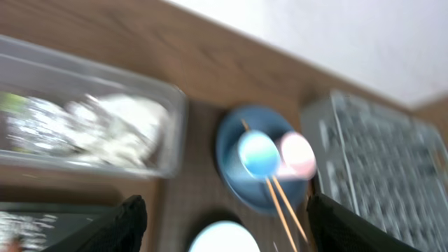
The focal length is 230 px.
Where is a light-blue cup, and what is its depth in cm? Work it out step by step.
Position in the image: (254, 161)
Edge pixels: (253, 130), (253, 179)
Apparent span = 179 - 130 = 49 px
Actual span ≈ 7.9 cm
Distance = focal length * actual span / apparent span = 230 * 7.9 / 49 = 37.1 cm
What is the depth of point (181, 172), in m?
0.389
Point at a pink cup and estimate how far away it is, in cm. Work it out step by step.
Position in the image: (296, 168)
Edge pixels: (296, 132), (296, 178)
Apparent span = 178 - 132 = 46 px
Actual span ≈ 8.4 cm
Distance = focal length * actual span / apparent span = 230 * 8.4 / 46 = 42.0 cm
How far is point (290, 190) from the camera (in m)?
0.440
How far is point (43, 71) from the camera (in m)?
0.299
